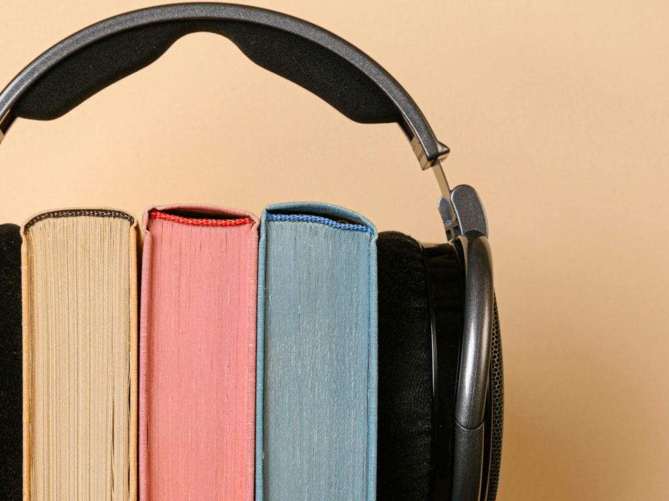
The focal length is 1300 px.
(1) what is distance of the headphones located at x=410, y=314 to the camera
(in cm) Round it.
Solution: 45 centimetres
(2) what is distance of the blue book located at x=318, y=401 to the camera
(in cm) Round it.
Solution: 44 centimetres
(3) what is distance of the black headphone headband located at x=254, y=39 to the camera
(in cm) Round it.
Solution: 47 centimetres
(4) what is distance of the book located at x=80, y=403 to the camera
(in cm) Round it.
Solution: 44 centimetres
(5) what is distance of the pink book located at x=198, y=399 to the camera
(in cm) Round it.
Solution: 44 centimetres
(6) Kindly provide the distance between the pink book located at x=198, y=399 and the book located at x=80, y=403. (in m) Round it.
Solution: 0.04 metres
